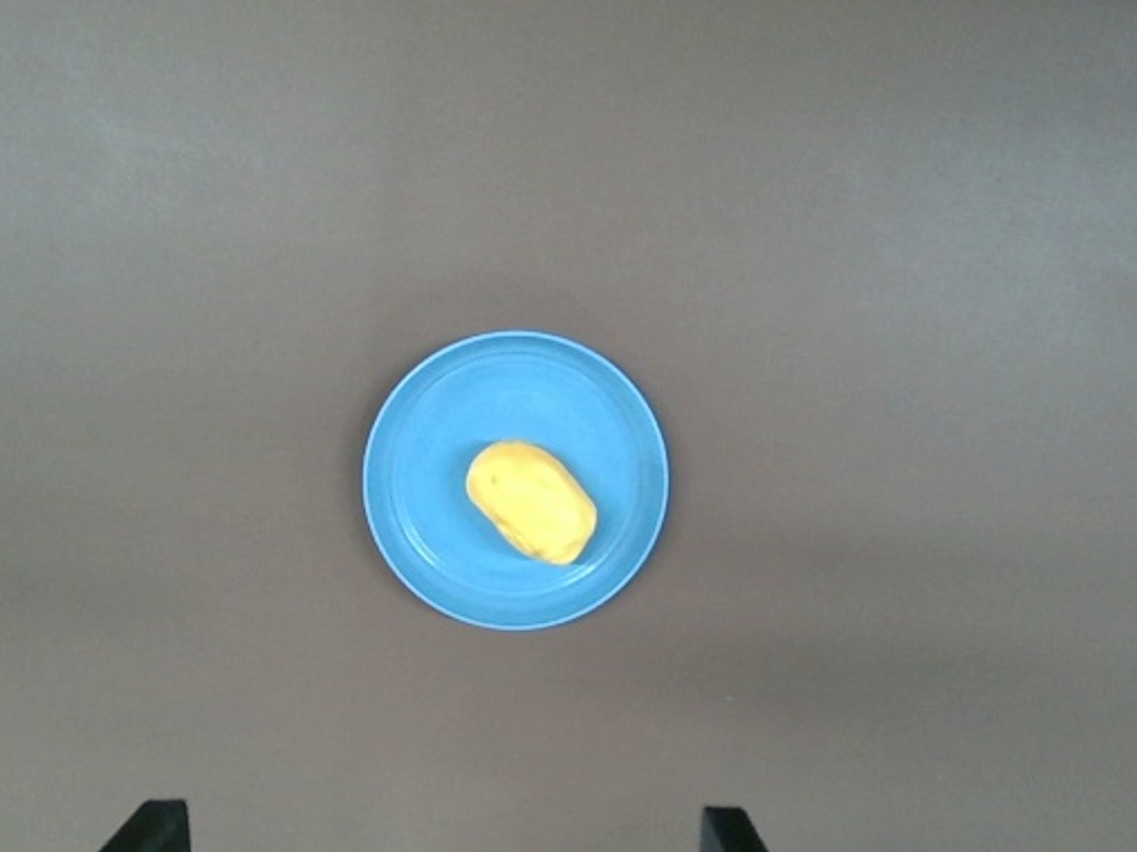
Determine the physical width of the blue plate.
Approx. 20 cm
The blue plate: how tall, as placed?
Approx. 2 cm
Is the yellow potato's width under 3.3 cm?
Nope
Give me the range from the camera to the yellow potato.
Approx. 54 cm
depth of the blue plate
Approx. 56 cm
